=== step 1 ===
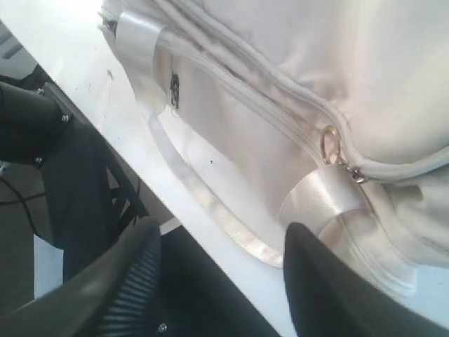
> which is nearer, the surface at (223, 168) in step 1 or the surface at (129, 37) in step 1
the surface at (129, 37) in step 1
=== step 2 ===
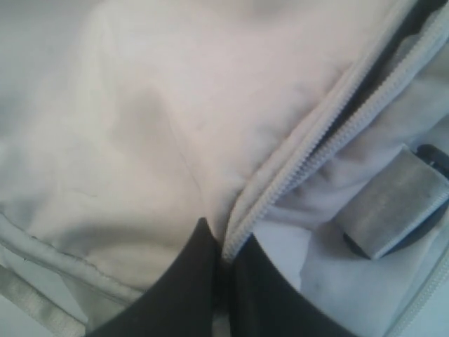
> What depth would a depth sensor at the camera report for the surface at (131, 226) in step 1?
0.570 m
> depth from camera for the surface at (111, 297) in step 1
0.071 m
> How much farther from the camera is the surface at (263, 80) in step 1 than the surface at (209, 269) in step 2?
0.181 m
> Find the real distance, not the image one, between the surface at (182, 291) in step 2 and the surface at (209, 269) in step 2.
0.012 m
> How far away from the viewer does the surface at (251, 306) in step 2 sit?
0.069 m
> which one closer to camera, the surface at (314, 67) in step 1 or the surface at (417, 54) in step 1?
the surface at (417, 54) in step 1
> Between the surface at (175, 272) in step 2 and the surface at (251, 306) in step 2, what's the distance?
0.021 m
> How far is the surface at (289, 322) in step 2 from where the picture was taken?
0.064 m
